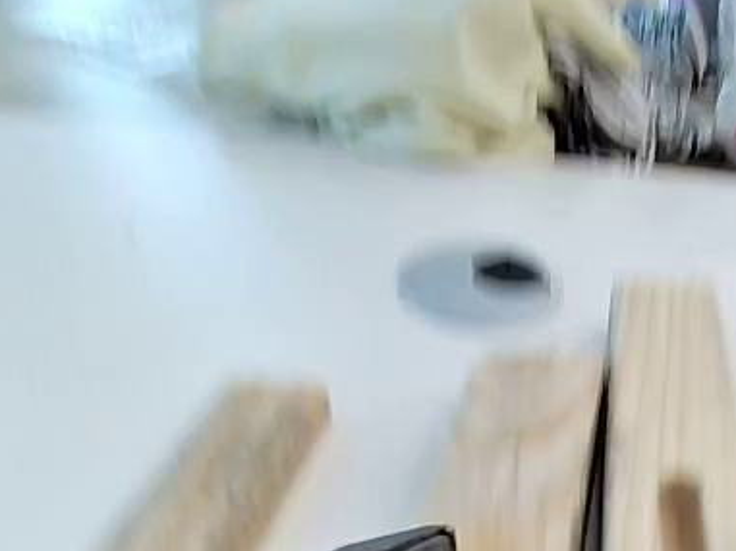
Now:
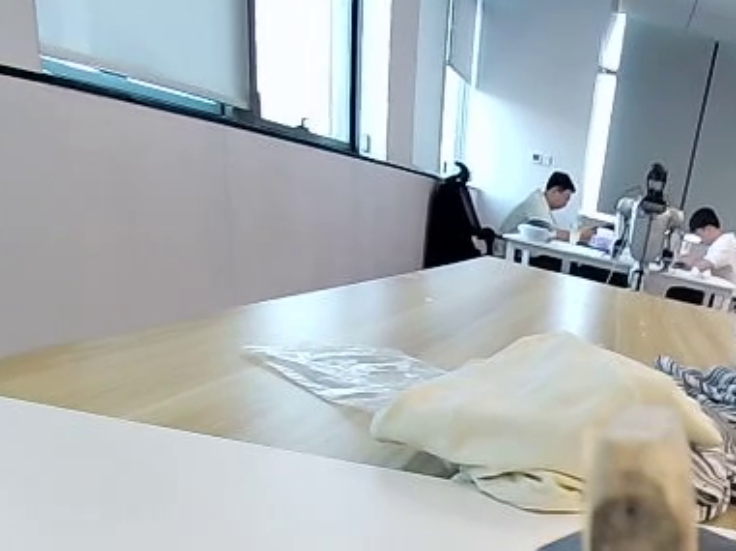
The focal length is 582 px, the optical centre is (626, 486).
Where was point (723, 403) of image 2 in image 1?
[642, 33]
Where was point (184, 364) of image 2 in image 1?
out of view
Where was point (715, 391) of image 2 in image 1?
[632, 20]
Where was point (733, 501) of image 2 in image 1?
[659, 151]
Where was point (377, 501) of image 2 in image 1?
[226, 172]
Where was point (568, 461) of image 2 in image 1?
[453, 101]
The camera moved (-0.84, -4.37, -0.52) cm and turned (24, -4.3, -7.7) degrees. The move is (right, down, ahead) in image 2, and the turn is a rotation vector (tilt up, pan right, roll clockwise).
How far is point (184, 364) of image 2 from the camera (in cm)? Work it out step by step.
In image 1: out of view, so can't triangulate
Depth ≈ 39.4 cm
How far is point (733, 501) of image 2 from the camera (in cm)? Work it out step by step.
In image 1: (659, 151)
Lens distortion: small
With the camera's turn undone = (659, 151) rotated by (-24, 4.3, 7.7) degrees = (721, 433)
Shift in y = 433 − 501 = -68 px
Pixels from centre = 433 − 486 = -53 px
Depth = (focal length × move down − pixels from centre × move ahead) ÷ shift = (582 × (-4.37) − (-53) × (-0.52)) ÷ (-68) = (-2543.34 − 27.56) ÷ (-68) = -2570.9 ÷ (-68) = 37.8 cm
